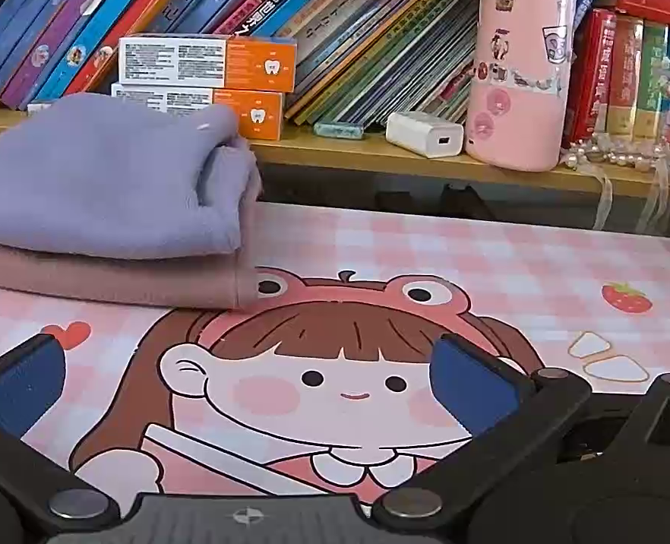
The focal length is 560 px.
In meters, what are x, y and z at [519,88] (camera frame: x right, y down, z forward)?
(0.147, -0.136, 0.408)

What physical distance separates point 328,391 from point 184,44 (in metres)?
0.308

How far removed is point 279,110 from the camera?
440mm

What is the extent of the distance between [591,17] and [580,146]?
12.5 centimetres

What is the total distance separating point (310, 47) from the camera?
18.43 inches

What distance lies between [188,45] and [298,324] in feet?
0.848

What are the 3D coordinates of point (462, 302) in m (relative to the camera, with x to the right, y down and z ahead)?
(0.074, 0.019, 0.323)

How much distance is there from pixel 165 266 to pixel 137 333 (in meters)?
0.036

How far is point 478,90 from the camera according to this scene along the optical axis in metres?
0.435

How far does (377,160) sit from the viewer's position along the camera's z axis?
44.9 cm

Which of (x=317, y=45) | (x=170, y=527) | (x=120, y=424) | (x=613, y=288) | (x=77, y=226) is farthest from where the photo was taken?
(x=317, y=45)

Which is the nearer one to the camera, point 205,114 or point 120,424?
point 120,424

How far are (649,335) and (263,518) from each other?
1.025 ft

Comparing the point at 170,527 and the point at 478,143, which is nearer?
the point at 170,527

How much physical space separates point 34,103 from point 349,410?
1.349ft

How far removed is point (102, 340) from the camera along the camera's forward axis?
0.820 feet

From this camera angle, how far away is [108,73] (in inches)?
18.44

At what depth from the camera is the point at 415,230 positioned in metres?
0.412

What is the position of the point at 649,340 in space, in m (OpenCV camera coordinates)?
(0.187, 0.044, 0.297)

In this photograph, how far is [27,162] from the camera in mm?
297

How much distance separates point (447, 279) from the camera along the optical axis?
34.6 cm

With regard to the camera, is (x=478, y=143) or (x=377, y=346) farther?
(x=478, y=143)

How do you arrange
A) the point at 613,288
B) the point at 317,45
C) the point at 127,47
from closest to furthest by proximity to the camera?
the point at 613,288, the point at 127,47, the point at 317,45
